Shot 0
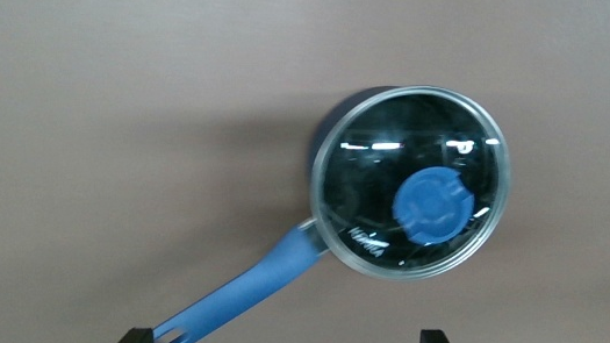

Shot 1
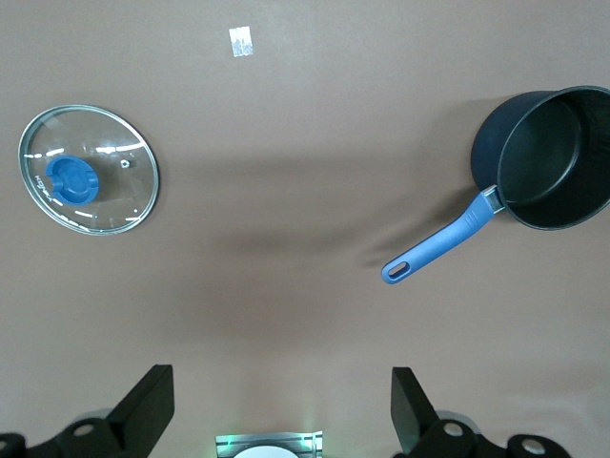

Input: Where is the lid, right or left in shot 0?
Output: Right.
